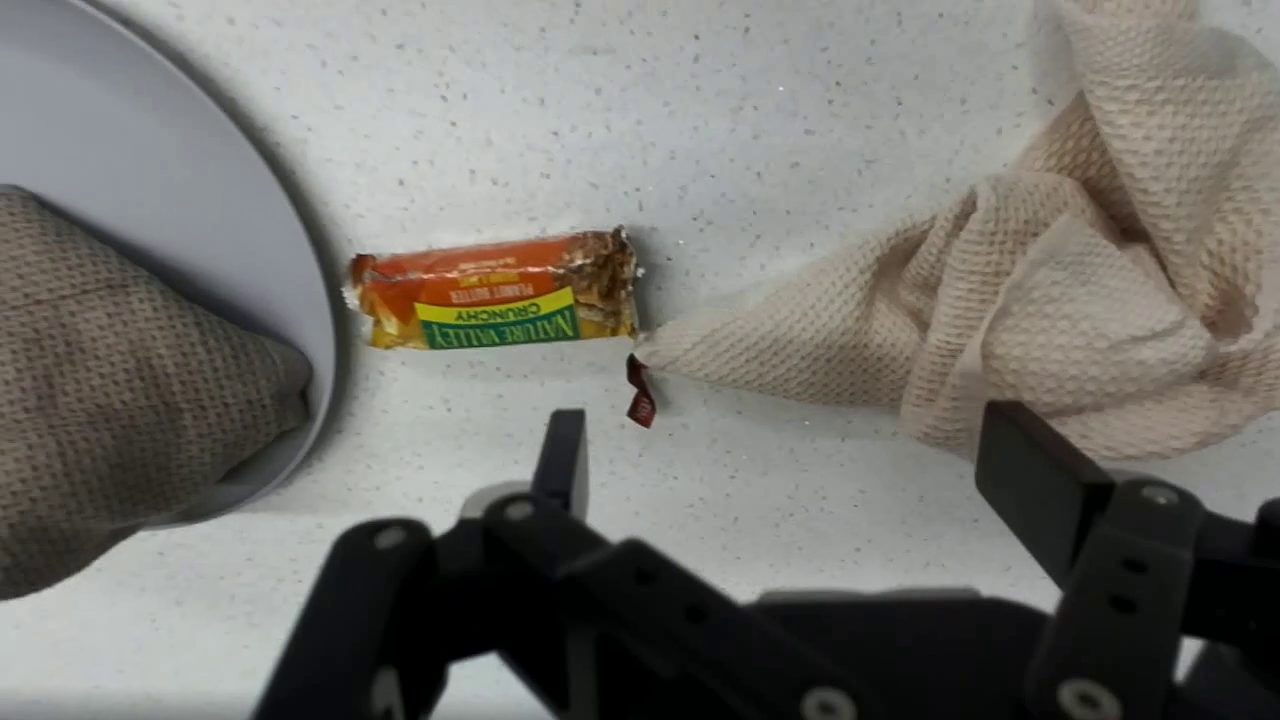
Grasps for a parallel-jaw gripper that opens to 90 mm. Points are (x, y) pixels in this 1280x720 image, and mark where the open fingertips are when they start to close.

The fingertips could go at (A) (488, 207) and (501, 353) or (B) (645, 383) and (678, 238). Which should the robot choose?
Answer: A

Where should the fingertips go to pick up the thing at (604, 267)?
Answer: [[495, 356], [513, 205]]

